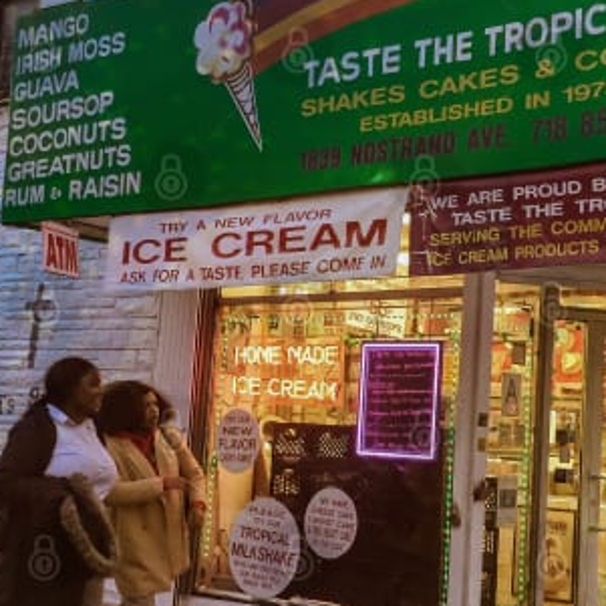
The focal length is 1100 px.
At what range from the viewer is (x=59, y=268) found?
7571mm

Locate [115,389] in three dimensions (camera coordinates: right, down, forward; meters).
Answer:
(-1.03, 0.48, 6.03)

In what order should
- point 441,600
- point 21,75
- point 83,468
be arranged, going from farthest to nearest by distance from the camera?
point 21,75 → point 441,600 → point 83,468

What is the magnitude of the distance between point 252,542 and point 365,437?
3.62ft

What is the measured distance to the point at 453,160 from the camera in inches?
230

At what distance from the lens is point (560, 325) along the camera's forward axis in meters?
7.11

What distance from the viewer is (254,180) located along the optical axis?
6.57m

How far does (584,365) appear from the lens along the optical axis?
7.07 m

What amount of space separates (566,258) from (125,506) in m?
2.66

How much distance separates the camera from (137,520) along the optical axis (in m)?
5.96

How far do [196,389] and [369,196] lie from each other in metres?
2.27

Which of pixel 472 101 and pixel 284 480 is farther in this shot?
pixel 284 480

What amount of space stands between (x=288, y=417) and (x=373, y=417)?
0.65m

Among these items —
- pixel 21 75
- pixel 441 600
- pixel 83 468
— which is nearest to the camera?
pixel 83 468

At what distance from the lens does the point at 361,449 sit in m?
6.99

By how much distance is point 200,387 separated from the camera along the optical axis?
7688mm

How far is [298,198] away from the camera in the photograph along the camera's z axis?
6.41 meters

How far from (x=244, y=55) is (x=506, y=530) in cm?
333

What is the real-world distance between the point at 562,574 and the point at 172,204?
3.43 m

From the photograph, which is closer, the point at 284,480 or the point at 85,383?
the point at 85,383

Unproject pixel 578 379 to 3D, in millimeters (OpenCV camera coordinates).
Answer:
(1778, 493, 7090)

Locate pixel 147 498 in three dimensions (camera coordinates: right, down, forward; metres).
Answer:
(-0.83, 1.05, 5.91)
